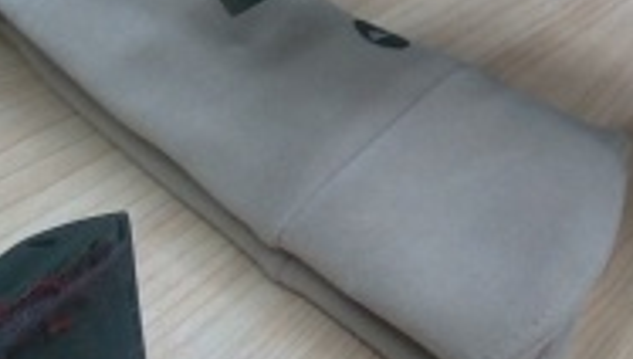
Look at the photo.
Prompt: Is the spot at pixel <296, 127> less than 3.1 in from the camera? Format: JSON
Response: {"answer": false}

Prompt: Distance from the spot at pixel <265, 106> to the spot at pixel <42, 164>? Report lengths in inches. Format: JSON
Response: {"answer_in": 2.4}

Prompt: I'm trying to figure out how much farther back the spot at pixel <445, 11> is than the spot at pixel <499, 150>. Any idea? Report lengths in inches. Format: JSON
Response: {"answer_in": 3.8}

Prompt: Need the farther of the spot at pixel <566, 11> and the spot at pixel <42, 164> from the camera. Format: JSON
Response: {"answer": "spot at pixel <566, 11>"}

